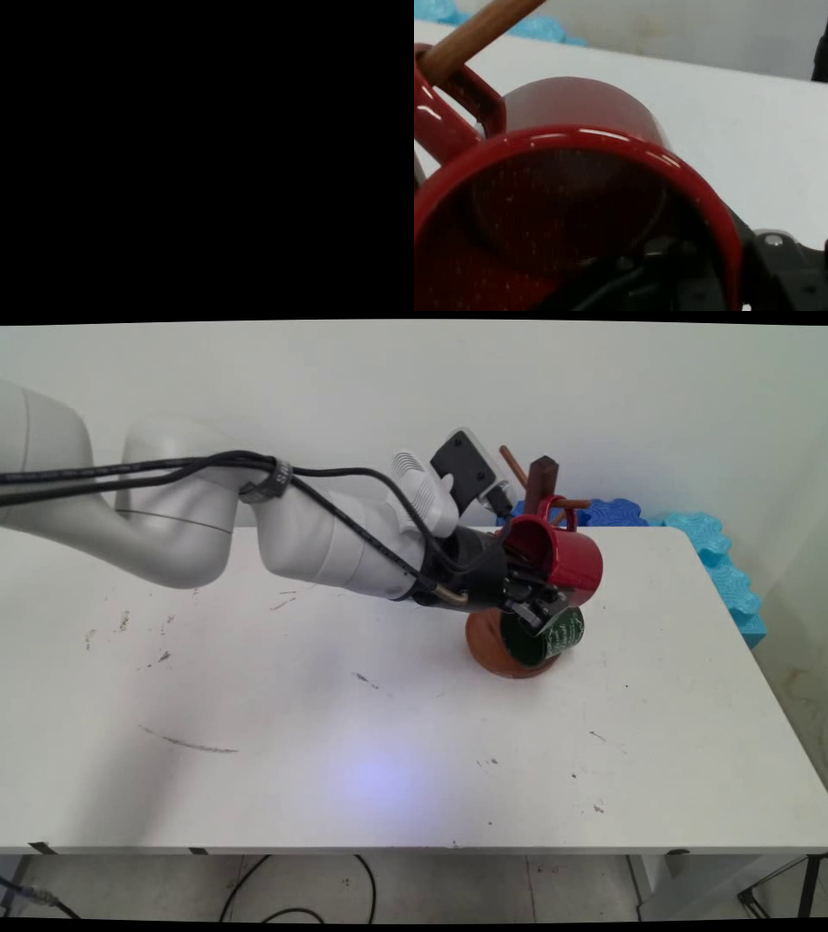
Prompt: Which lies at the greater depth: pixel 664,94 or pixel 745,247?
A: pixel 664,94 B: pixel 745,247
Response: A: pixel 664,94

Prompt: Compute the depth of the wooden peg @ 487,17 in camera coordinates.
A: 28.5 centimeters B: 17.4 centimeters
Response: B: 17.4 centimeters

Prompt: In this image, which is closer: pixel 500,150 or pixel 764,148?
A: pixel 500,150 B: pixel 764,148
Response: A: pixel 500,150

Prompt: What's the range from the camera to pixel 669,26?
A: 106.1 centimeters B: 214.4 centimeters
Response: A: 106.1 centimeters

Prompt: Which is nearer to the camera, would you say: pixel 695,59 or pixel 713,184?
A: pixel 713,184 B: pixel 695,59
Response: A: pixel 713,184

